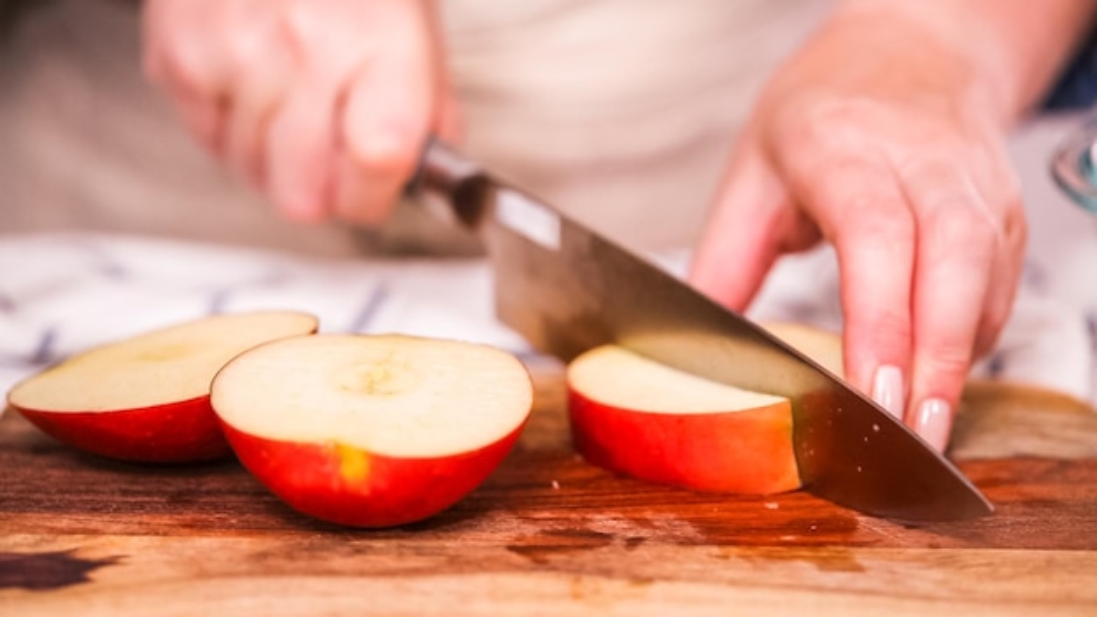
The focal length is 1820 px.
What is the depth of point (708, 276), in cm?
55.2
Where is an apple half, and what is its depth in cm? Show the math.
Position in the image: (374, 423)
Opposite edges: (223, 423), (528, 416)
Apparent span = √((528 − 223)² + (423 − 416)²) = 305 px
Physical span ≈ 7.4 cm
Distance from the camera = focal length × physical span / apparent span = 1820 × 7.4 / 305 = 44.2 cm
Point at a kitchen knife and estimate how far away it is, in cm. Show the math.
Position in the image: (691, 340)
Opposite edges: (417, 177), (980, 514)
Apparent span = √((980 − 417)² + (514 − 177)²) = 656 px
Physical span ≈ 18.1 cm
Distance from the camera = focal length × physical span / apparent span = 1820 × 18.1 / 656 = 50.2 cm
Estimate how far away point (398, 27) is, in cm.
58.3
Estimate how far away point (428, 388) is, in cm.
45.6
